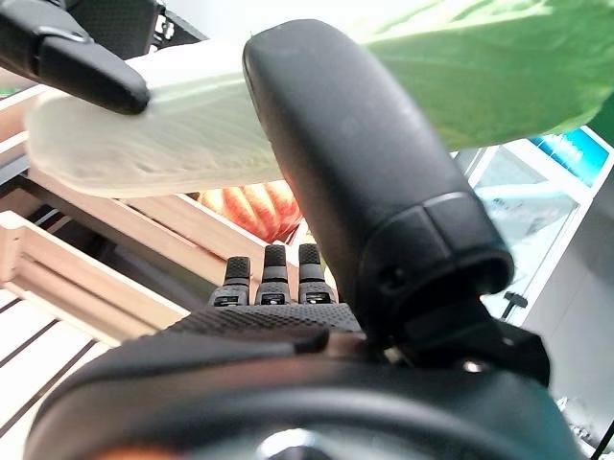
Give me the range from the camera to the surface at (564, 19).
a: 8.2 cm b: 12.6 cm c: 5.4 cm
b

Estimate how far from the lens the stalk @ (192, 125) is.
a: 30.9 cm b: 14.8 cm
b

What depth does the camera see the surface at (44, 66) at?
a: 104.9 cm b: 52.1 cm c: 12.9 cm d: 25.9 cm
c

Estimate the distance that separates the stalk @ (192, 125) and the surface at (564, 19).
a: 11.8 cm b: 41.4 cm c: 27.3 cm d: 18.0 cm
d

Where along the depth axis is the surface at (131, 124), counting from the camera?
a: 7.8 cm b: 28.5 cm c: 4.1 cm d: 15.0 cm
d

Depth comparison between the surface at (520, 315) and the surface at (34, 30): which is farther?
a: the surface at (34, 30) b: the surface at (520, 315)
b

